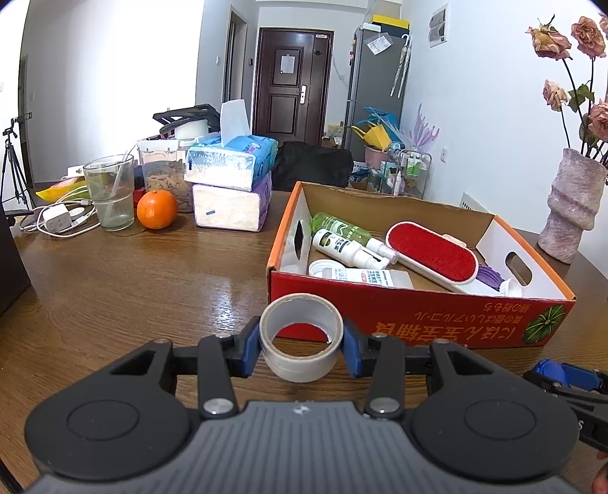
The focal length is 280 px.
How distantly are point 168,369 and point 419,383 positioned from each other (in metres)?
0.202

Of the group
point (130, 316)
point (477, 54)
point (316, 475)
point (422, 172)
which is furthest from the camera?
point (422, 172)

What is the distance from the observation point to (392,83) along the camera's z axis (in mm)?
2426

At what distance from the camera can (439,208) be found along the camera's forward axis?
15.55 inches

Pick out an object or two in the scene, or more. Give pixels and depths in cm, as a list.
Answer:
- tape roll (300, 338): 23.9 cm

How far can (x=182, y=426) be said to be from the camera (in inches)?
1.91

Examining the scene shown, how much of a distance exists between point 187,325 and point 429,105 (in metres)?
2.321

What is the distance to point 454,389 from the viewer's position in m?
0.061

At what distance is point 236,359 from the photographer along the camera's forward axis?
3.78 inches

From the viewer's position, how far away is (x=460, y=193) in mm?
1424

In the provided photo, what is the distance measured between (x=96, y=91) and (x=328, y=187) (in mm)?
3231

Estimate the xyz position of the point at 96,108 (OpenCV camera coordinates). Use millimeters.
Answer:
(-2223, -1563, 2155)

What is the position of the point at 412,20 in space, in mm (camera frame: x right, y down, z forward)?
(1129, -2399, 2015)

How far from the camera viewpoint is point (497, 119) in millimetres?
1023

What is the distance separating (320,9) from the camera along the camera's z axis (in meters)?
3.176

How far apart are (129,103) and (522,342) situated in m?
3.179

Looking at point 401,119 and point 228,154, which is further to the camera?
point 401,119

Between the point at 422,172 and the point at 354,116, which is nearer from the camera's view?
the point at 422,172
